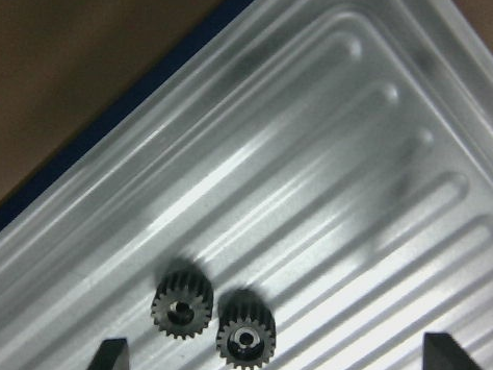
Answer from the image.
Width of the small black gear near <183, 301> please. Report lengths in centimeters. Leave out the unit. 2.0
